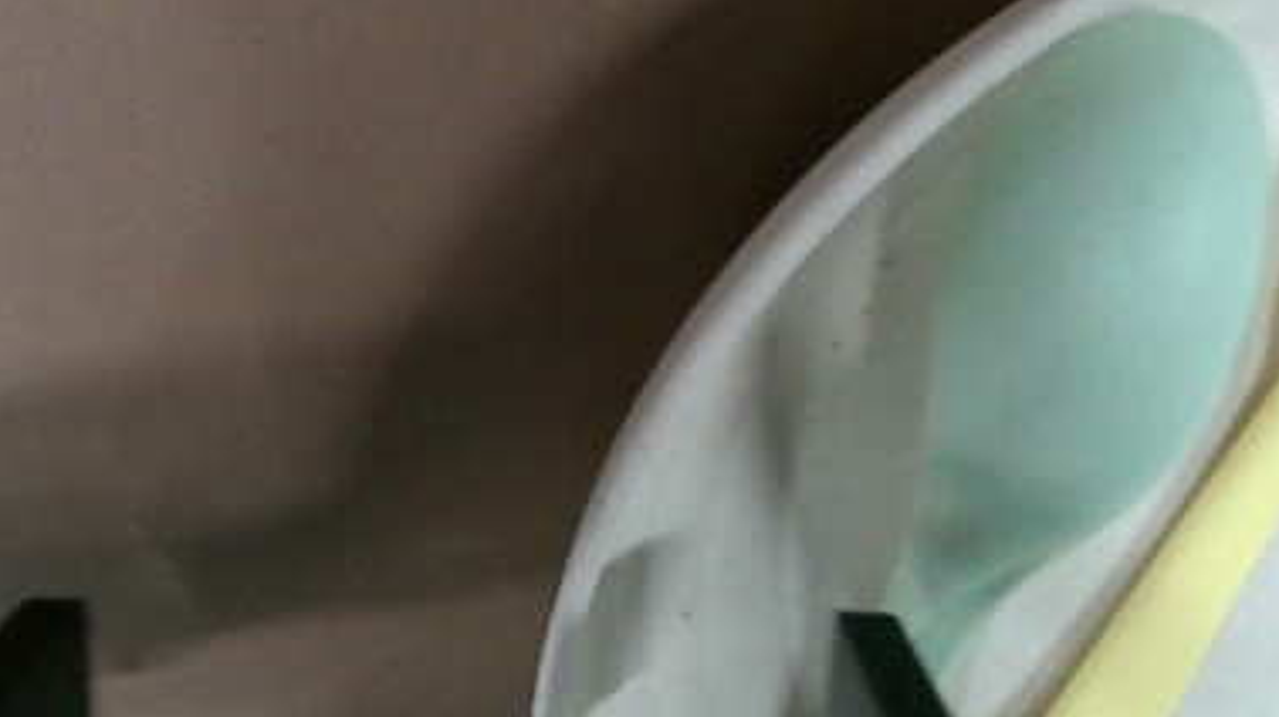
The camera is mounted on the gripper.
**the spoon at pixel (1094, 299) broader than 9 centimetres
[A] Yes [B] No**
B

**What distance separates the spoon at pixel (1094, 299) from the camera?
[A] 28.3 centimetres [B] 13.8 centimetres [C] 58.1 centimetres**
B

